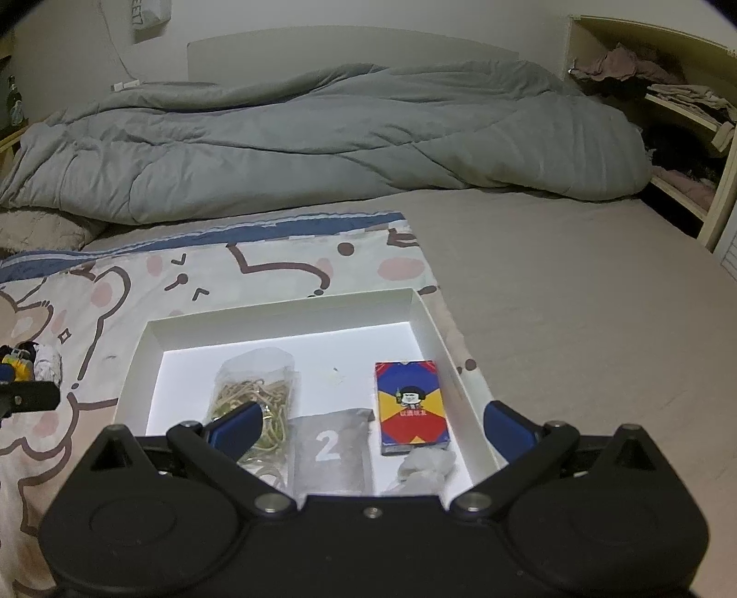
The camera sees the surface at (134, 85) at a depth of 66.8 centimetres.
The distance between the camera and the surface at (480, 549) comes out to 4.4 centimetres.
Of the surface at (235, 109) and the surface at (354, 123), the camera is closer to the surface at (354, 123).
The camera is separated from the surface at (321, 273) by 47.7 centimetres.
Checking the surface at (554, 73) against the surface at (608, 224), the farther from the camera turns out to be the surface at (554, 73).
